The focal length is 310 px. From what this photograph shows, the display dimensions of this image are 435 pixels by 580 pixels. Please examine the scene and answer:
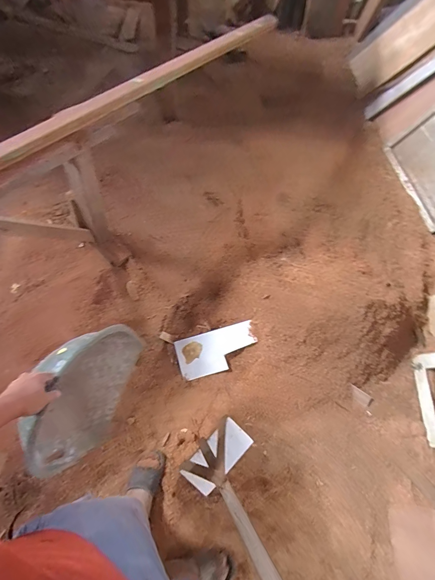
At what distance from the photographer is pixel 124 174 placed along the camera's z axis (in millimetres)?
1875

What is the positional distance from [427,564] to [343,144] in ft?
6.923

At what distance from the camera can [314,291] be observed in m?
1.413

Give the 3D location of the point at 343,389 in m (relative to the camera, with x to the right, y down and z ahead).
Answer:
(0.563, 0.444, 1.398)

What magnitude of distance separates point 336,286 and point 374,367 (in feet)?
1.339

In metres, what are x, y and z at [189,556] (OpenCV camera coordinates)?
(-0.100, 0.954, 1.123)

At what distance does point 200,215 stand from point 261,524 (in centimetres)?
149.7

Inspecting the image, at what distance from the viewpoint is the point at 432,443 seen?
1314 millimetres

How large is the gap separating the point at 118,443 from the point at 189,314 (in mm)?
621

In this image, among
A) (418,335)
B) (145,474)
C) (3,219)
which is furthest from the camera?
(418,335)

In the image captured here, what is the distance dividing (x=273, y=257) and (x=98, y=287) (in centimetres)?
89.4

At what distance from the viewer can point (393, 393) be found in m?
1.428

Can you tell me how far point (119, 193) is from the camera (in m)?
1.842

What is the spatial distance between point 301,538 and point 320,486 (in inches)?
7.66

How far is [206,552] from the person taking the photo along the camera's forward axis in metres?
1.133

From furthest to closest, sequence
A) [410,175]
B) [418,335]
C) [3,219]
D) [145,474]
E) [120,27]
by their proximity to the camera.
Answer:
[120,27], [410,175], [418,335], [145,474], [3,219]

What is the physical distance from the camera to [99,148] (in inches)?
73.13

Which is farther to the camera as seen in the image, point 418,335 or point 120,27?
point 120,27

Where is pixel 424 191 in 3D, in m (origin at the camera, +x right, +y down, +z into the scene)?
(1.140, -0.540, 1.726)

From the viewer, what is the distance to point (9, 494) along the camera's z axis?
1156 mm

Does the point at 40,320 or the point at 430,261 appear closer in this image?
the point at 40,320

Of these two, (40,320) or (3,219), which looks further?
(40,320)

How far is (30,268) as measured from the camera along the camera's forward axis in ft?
5.189
